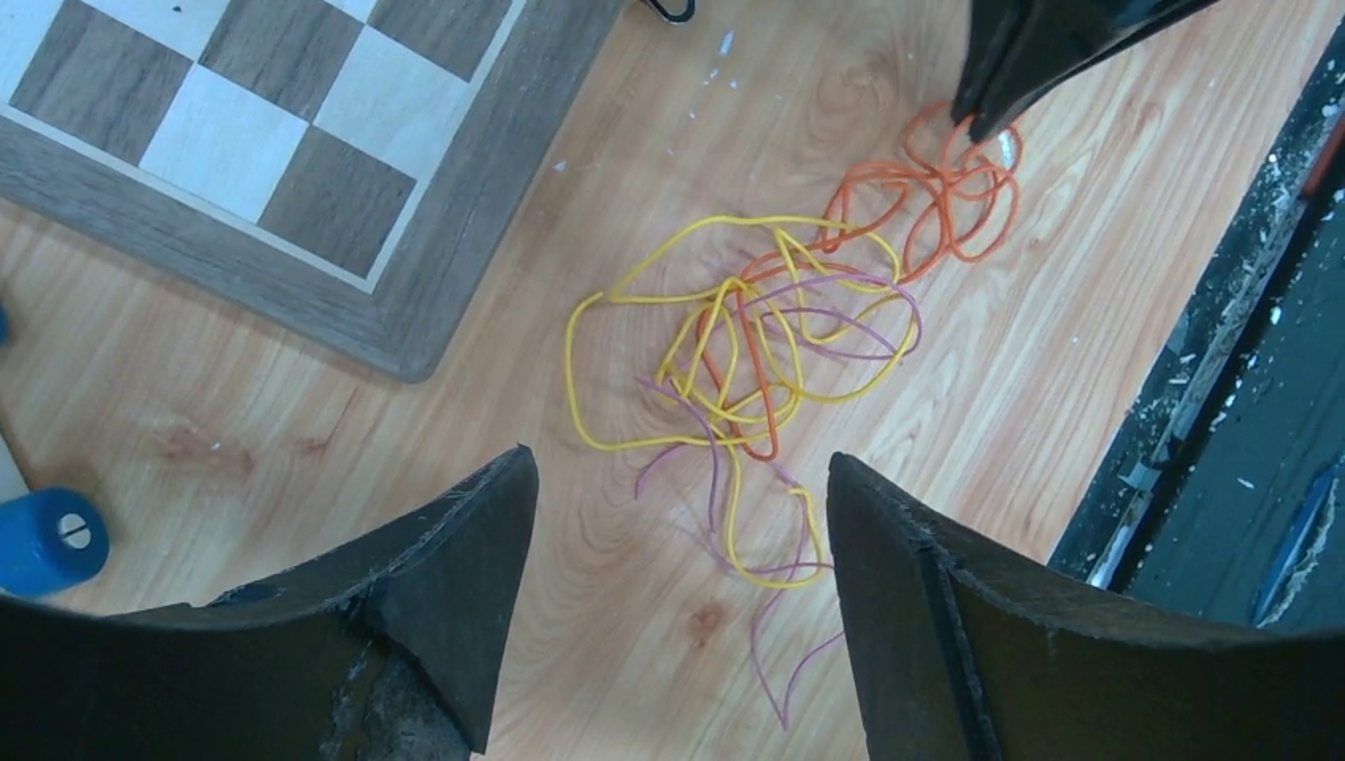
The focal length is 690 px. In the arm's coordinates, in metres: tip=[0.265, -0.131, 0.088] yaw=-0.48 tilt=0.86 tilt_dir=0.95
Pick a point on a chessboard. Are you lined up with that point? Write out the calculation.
Chessboard: at (292, 146)
Spot straight below the gripper: (635, 428)
Error right in the picture ≈ -0.096 m
Error up in the picture ≈ 0.078 m
Picture right, in the arm's axes = (cos(yaw), sin(yaw)) = (cos(-0.48), sin(-0.48)) = (0.887, -0.462)
Picture up, in the arm's axes = (-sin(yaw), cos(yaw)) = (0.462, 0.887)
Move = error right · picture right + error up · picture up = -0.096 · (0.887, -0.462) + 0.078 · (0.462, 0.887) = (-0.049, 0.114) m
Target = tip + move = (0.265, -0.131) + (-0.049, 0.114) = (0.216, -0.017) m
Length of the move = √((-0.049)² + 0.114²) = 0.124 m
Lined up (within 0.02 m)? 0.124 ≥ 0.02, so no
